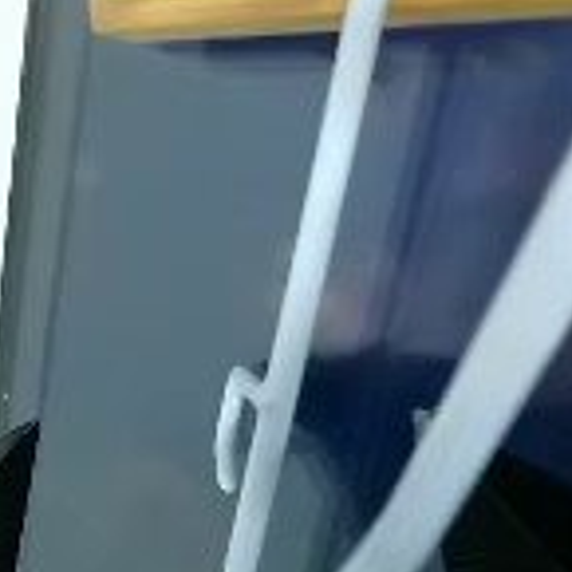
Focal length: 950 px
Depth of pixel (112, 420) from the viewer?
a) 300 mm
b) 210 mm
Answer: b)
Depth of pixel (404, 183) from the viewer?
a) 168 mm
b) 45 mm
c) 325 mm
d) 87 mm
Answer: a)
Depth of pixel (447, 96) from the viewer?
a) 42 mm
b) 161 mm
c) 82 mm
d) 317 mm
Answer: b)
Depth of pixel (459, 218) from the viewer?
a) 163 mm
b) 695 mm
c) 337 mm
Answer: a)
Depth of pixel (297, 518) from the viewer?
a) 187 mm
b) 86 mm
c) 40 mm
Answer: a)
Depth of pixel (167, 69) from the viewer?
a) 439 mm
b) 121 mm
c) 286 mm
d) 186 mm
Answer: d)
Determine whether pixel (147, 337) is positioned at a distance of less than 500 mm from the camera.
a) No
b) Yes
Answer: b)
